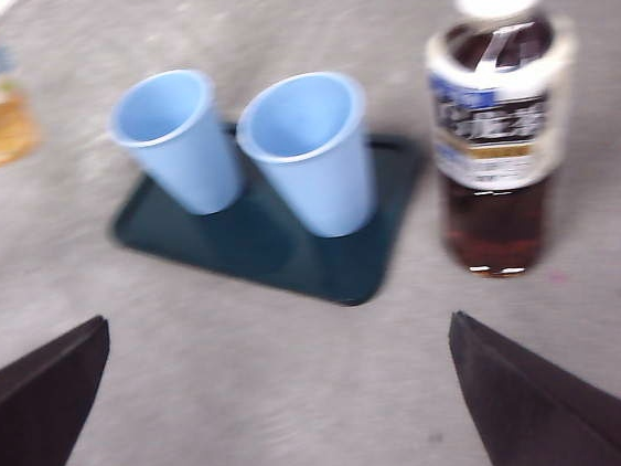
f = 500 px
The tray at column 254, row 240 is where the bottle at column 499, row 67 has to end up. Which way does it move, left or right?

left

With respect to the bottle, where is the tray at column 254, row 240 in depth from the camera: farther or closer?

farther

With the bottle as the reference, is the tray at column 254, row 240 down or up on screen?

down

